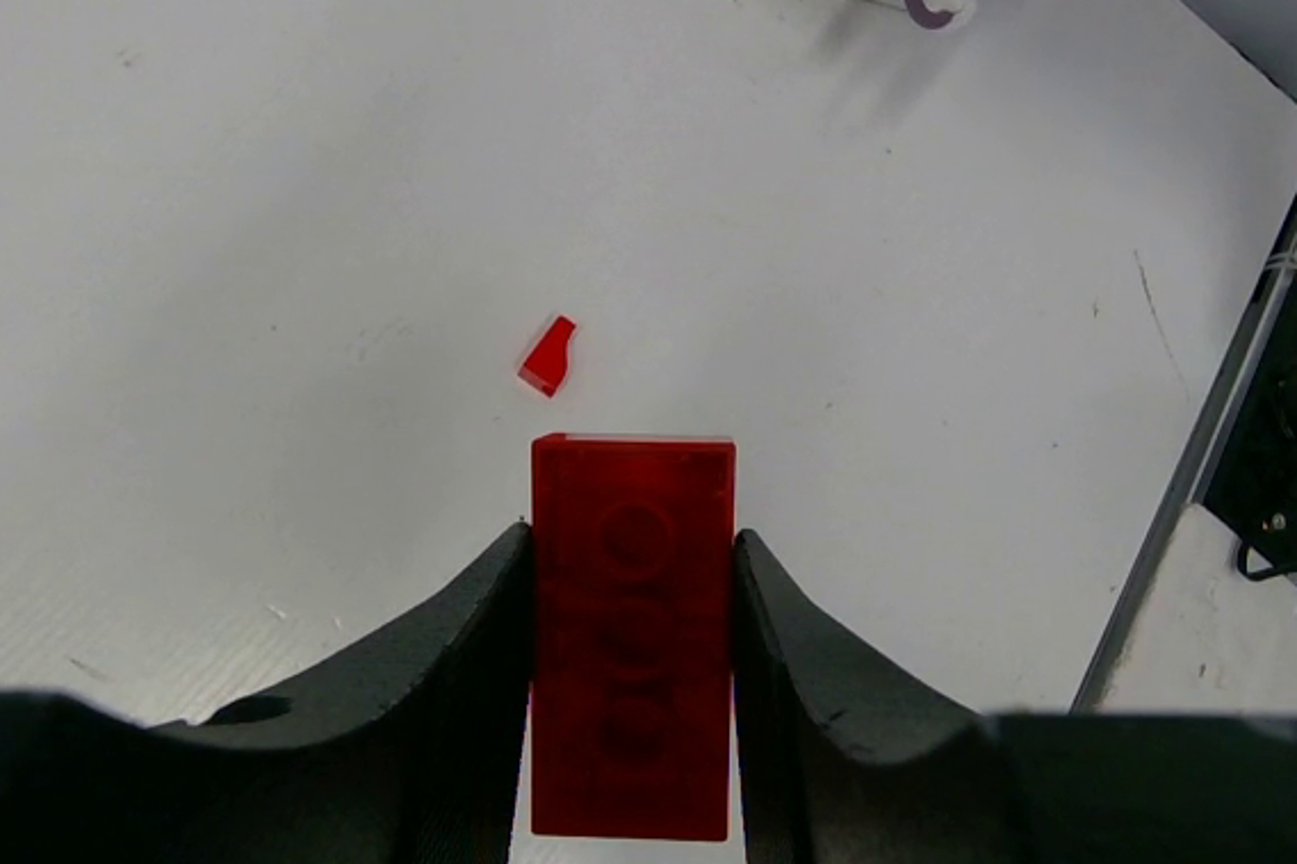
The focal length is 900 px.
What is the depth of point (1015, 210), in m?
0.529
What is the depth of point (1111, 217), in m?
0.552
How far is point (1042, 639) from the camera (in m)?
0.464
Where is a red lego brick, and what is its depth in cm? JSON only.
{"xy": [630, 516], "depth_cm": 14.3}
